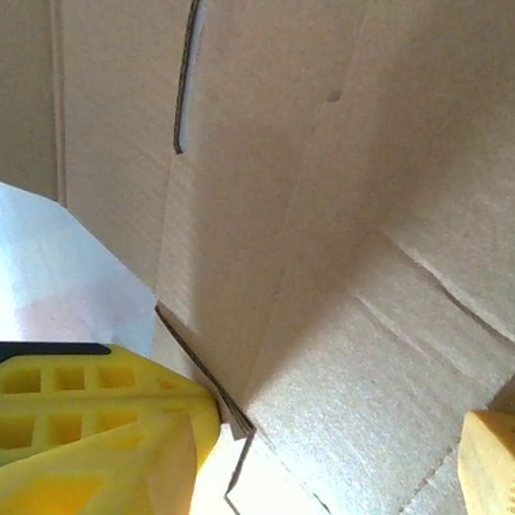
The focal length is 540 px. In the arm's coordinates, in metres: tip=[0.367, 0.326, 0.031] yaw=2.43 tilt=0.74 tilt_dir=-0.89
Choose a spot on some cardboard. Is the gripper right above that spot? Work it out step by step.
Cardboard: pixel (465, 184)
Spot straight below the gripper: (398, 387)
Error right in the image ≈ 0.012 m
Error up in the image ≈ 0.045 m
Image right, in the arm's axes = (cos(yaw), sin(yaw)) = (cos(2.43), sin(2.43)) = (-0.757, 0.653)
Image up, in the arm's axes = (-sin(yaw), cos(yaw)) = (-0.653, -0.757)
Move = error right × image right + error up × image up = 0.012 × (-0.757, 0.653) + 0.045 × (-0.653, -0.757) = (-0.038, -0.026) m
Target = tip + move = (0.367, 0.326) + (-0.038, -0.026) = (0.329, 0.300) m
Distance to move = √((-0.038)² + (-0.026)²) = 0.046 m
Lined up (within 0.02 m)? 0.046 ≥ 0.02, so no
